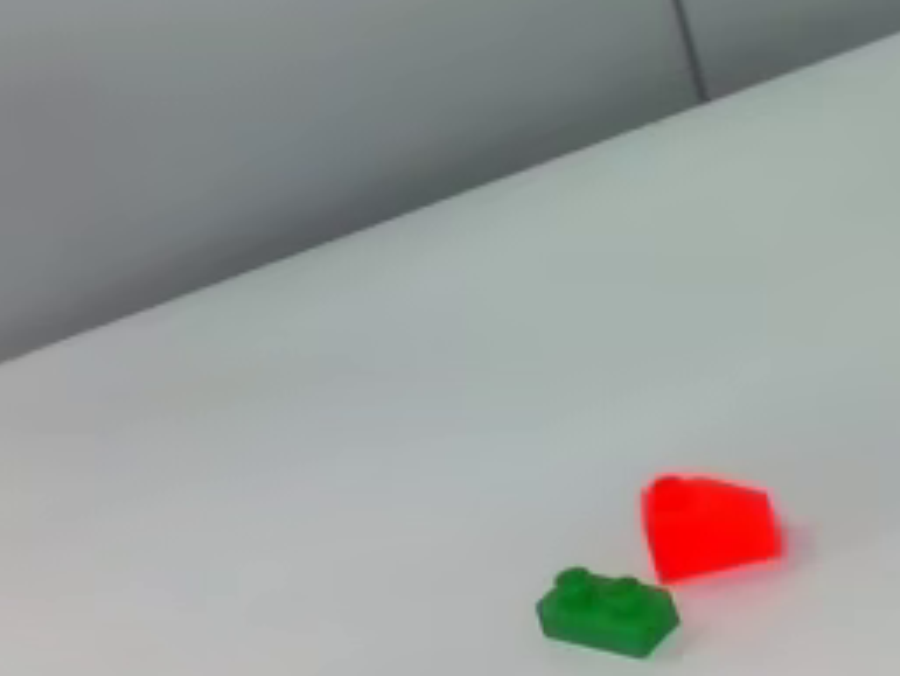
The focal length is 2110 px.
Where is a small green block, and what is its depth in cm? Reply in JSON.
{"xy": [625, 618], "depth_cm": 51.4}
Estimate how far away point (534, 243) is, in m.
0.77
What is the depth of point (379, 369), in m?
0.70
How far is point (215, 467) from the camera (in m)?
0.67
